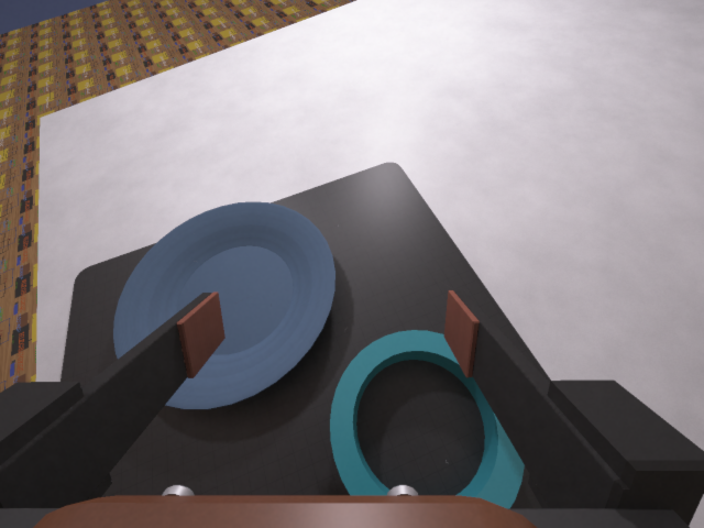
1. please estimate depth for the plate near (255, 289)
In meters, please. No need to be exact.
0.23 meters.
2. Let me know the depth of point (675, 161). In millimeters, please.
265 millimeters.
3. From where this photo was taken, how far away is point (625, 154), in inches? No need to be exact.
11 inches.
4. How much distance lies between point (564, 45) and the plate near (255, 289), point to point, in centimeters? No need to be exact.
48 centimeters.
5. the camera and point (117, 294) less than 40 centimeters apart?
Yes.
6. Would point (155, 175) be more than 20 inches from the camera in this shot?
No.
